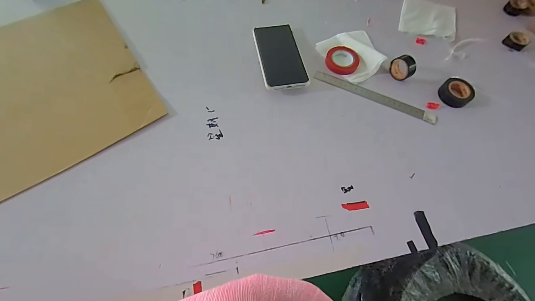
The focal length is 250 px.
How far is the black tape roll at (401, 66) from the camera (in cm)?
44.6
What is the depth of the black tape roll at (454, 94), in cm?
44.2
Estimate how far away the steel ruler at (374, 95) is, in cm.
44.0
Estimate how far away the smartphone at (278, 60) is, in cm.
46.0
